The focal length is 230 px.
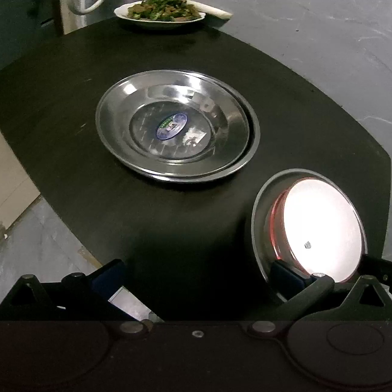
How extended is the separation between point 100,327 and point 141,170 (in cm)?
14.5

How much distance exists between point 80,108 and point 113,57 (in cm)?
13.2

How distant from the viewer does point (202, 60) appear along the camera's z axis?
33.7 cm

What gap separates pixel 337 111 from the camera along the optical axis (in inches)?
14.15

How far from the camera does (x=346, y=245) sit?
0.149 m

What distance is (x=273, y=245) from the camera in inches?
5.69

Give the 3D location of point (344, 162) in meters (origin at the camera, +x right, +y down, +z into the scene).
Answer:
(0.228, -0.054, 0.290)

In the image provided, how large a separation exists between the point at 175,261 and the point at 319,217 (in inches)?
4.91

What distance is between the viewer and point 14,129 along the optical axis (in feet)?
0.703

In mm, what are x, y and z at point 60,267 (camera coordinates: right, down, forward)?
(-606, 308, 831)

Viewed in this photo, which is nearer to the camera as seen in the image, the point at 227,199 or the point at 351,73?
the point at 227,199

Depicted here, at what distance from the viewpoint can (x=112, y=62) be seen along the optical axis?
0.970 feet

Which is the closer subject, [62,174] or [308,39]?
[62,174]

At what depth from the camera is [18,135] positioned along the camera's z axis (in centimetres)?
21.2

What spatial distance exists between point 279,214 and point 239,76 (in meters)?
0.281

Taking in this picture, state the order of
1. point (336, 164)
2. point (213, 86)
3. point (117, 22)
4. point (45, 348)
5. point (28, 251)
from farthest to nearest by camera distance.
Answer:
point (28, 251)
point (117, 22)
point (336, 164)
point (213, 86)
point (45, 348)

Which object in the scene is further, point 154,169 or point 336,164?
point 336,164

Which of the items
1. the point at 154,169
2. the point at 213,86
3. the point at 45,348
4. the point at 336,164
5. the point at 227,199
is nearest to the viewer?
the point at 45,348

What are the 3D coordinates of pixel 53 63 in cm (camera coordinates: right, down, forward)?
(-24.6, -23.4, 28.2)

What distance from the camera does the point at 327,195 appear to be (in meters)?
0.167

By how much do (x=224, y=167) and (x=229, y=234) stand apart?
0.203 ft

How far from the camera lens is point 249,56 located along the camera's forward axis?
380mm
